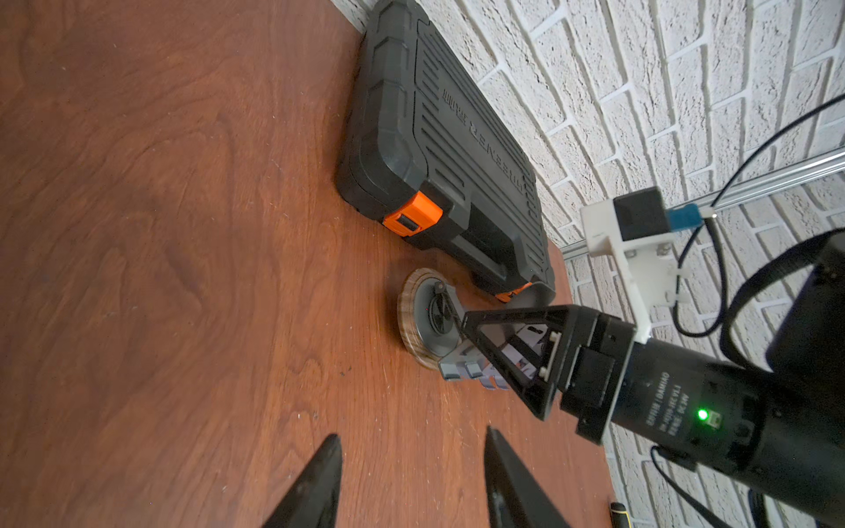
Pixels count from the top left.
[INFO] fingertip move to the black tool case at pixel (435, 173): right by 2 centimeters, then up by 4 centimeters, then forward by 23 centimeters
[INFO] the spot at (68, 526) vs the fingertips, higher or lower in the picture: lower
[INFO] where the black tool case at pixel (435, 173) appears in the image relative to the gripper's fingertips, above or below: above
